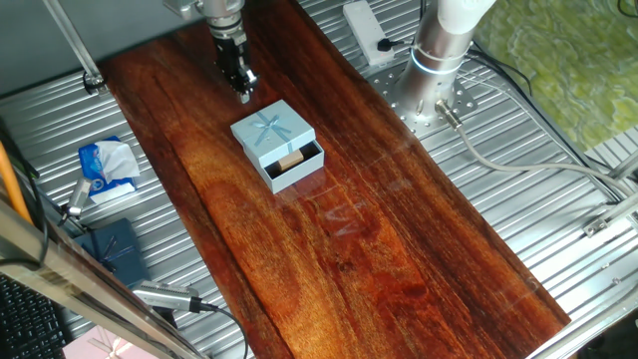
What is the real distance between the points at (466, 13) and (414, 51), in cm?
18.3
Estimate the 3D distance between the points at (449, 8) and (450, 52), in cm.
13.0
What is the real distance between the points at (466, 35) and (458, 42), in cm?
2.1
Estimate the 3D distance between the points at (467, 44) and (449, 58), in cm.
4.7
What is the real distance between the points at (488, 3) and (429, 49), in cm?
16.4
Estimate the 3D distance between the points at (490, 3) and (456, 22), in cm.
7.2
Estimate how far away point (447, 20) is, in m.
0.933
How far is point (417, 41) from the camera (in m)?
1.052
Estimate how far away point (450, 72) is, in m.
1.078
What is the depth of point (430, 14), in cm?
97.2
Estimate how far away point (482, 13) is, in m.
0.921
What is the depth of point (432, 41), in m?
1.003
